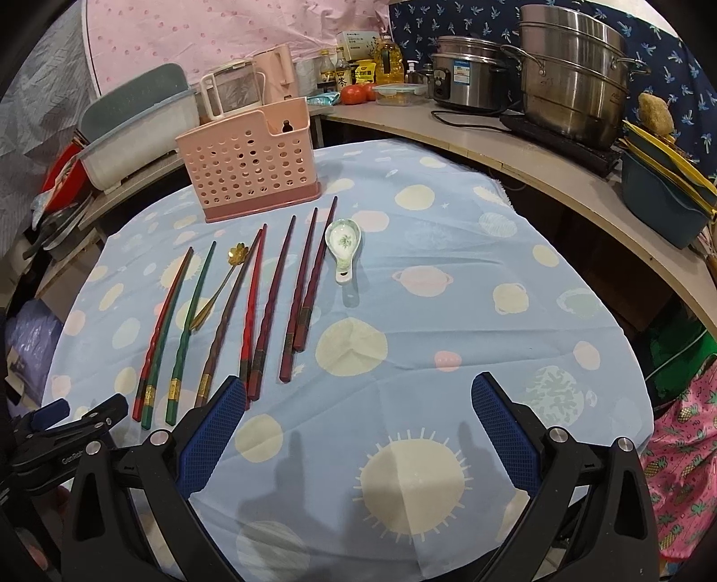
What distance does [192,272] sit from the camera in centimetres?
28.8

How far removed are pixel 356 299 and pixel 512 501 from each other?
0.641 ft

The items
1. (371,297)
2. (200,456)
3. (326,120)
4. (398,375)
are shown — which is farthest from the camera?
(326,120)

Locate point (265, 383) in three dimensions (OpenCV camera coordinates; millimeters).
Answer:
(-69, 59, 186)

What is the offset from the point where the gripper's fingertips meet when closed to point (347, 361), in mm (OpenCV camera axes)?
(-11, 6, 65)

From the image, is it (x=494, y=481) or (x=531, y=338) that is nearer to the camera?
(x=494, y=481)

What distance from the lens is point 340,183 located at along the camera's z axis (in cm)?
39.3

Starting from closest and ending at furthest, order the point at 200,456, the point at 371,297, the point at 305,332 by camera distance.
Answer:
the point at 200,456 < the point at 305,332 < the point at 371,297

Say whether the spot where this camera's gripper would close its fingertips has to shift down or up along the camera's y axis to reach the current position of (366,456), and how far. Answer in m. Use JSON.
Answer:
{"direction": "down", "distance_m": 0.056}

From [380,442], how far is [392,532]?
2.29 inches

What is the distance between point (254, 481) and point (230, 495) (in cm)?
2.1

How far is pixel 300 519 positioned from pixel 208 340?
167 millimetres

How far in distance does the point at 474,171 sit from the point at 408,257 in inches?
11.63

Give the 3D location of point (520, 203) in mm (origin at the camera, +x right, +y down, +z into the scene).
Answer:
(279, -170, 405)

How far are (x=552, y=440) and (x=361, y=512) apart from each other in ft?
0.382

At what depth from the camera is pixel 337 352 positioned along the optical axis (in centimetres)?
20.0

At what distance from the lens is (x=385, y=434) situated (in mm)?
157

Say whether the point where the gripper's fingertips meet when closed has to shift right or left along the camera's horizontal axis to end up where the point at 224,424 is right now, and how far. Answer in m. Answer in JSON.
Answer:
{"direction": "left", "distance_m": 0.051}

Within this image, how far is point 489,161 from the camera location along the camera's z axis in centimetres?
38.6

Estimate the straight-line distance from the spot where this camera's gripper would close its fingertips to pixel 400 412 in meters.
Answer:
0.055

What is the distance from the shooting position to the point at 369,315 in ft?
0.726

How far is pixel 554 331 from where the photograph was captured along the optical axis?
19.3cm

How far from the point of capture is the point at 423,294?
233 millimetres

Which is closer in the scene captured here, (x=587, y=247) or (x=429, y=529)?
(x=429, y=529)

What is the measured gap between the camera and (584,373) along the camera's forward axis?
163 mm

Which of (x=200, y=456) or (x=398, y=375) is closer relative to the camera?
(x=200, y=456)

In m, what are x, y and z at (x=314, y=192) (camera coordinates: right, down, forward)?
(-0.066, -0.154, 0.369)
